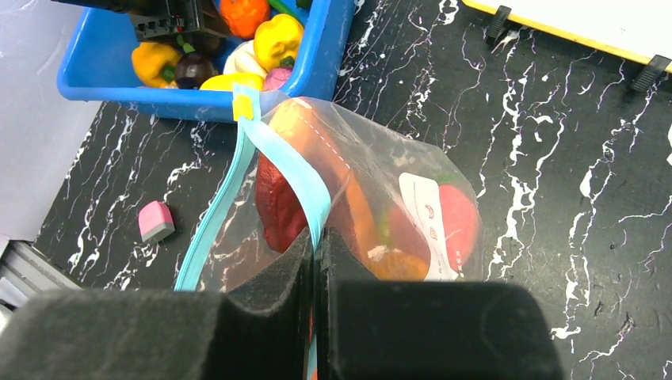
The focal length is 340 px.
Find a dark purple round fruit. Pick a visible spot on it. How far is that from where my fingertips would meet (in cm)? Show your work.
Where the fingertips would meet: at (317, 233), depth ≈ 14.9 cm
Dark purple round fruit: at (194, 69), depth ≈ 48.3 cm
Forward = object depth - fingertip depth = 48.3 - 14.9 = 33.4 cm
Right of the fingertips ≈ -19.2 cm
Down from the fingertips ≈ -19.3 cm
Total distance = √(forward² + right² + down²) = √(33.4² + (-19.2)² + (-19.3)²) = 43.1 cm
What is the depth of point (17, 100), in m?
0.55
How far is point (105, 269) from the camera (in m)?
0.52
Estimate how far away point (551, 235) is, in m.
0.32
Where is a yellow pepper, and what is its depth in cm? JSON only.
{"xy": [278, 35], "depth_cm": 41.9}
